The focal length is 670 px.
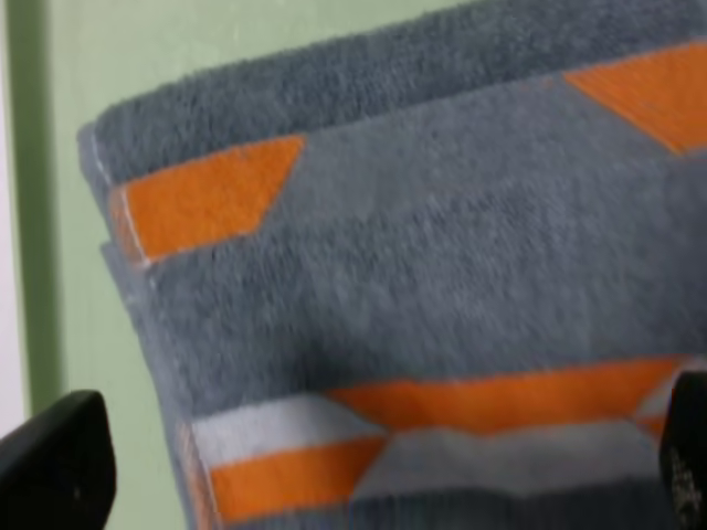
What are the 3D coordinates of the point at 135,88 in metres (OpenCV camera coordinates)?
(-0.066, -0.053, 0.206)

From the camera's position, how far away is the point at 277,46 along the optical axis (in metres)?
0.200

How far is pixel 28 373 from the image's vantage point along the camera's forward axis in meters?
0.228

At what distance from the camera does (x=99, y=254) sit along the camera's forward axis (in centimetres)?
21.9

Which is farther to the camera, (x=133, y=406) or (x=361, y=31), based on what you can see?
(x=133, y=406)

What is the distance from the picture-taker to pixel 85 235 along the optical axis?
0.218 metres

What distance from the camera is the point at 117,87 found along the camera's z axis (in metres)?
0.208

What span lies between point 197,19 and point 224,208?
6.6 centimetres

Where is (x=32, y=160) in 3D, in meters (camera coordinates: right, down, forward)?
(-0.101, -0.032, 0.215)

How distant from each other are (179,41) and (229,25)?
1.6 cm

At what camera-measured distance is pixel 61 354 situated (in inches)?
8.97

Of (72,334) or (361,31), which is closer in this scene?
(361,31)

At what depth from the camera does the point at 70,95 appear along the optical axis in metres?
0.211

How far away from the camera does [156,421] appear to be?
22.7 cm

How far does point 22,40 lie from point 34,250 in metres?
0.065

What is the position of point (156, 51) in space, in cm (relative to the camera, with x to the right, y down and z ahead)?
(-5.9, -6.3, 20.4)

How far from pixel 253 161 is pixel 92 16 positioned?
0.080 metres

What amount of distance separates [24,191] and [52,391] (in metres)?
0.067

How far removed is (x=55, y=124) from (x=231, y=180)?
0.077m

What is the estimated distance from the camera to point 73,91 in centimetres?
21.0

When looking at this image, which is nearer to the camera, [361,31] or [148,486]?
[361,31]
